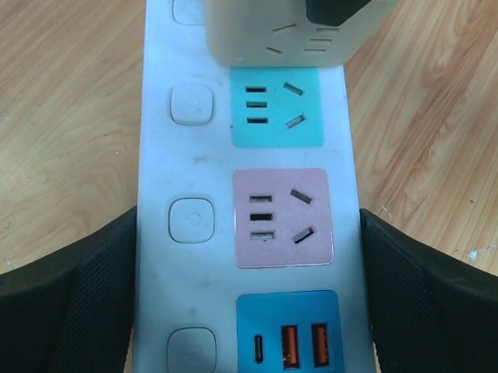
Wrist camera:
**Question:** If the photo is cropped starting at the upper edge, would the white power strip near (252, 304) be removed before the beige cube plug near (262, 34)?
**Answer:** No

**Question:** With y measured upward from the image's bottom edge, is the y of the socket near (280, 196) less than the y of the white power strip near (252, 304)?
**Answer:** No

